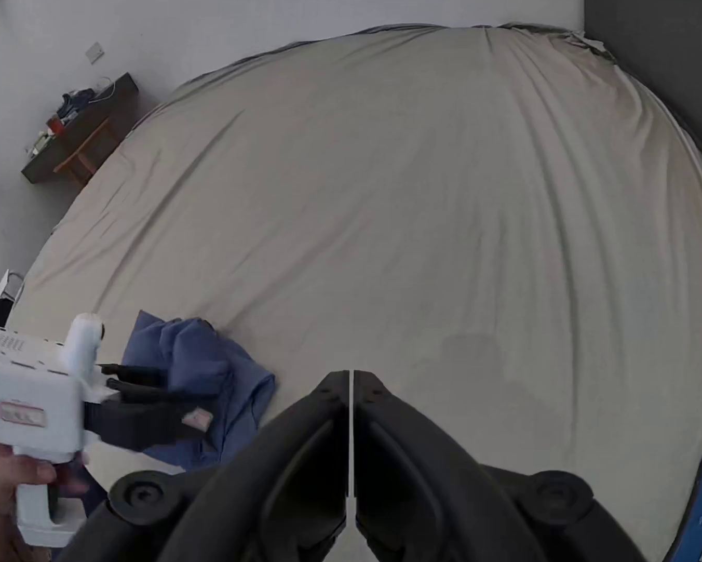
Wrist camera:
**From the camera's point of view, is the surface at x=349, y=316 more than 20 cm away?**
Yes.

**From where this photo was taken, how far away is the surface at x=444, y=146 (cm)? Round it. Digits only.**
42

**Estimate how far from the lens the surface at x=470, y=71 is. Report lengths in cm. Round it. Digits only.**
55

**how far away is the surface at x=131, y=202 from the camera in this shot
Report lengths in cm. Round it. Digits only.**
59

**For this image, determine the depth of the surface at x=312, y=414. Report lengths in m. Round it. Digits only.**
0.08

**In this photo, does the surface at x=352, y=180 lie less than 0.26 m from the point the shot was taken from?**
No.

